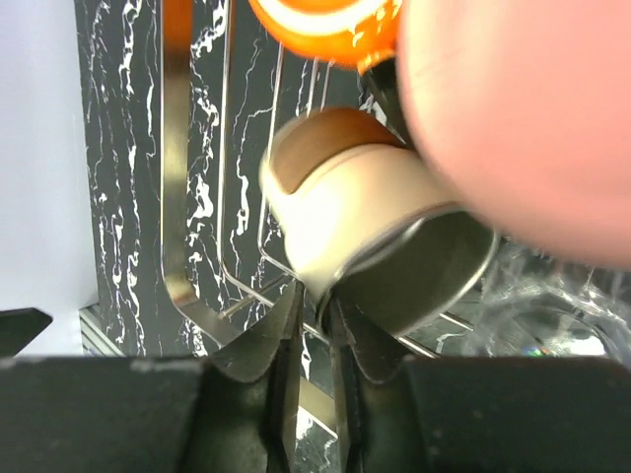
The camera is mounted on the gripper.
### what's the real distance the beige cup located at [345, 207] to the spot at pixel [156, 312]
a) 2.278 metres b) 1.273 metres c) 0.711 metres d) 0.397 metres
d) 0.397 metres

### Identify the one closer to the camera: the salmon-pink tumbler located at [523, 118] or the spot at pixel [156, 312].
a) the spot at pixel [156, 312] b) the salmon-pink tumbler located at [523, 118]
b) the salmon-pink tumbler located at [523, 118]

### Does the beige cup located at [345, 207] sit beyond the 0.07 metres mark from the camera?
a) Yes b) No
a) Yes

### Say whether the spot at pixel [88, 287] is located less than 0.8 metres from the camera that shot this.
a) No b) Yes
b) Yes

### Which has the larger distance to the camera, the spot at pixel [318, 83] or the spot at pixel [593, 157]?
a) the spot at pixel [593, 157] b) the spot at pixel [318, 83]
b) the spot at pixel [318, 83]

